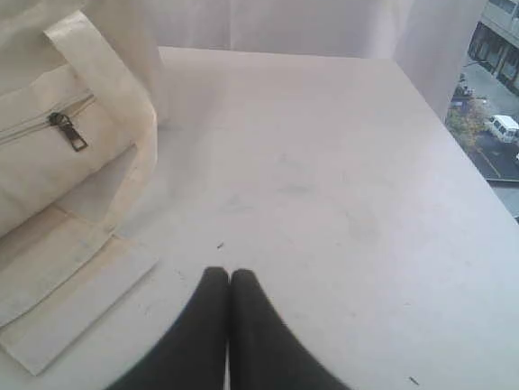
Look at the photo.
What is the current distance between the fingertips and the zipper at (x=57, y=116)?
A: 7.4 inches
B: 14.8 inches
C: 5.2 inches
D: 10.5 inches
D
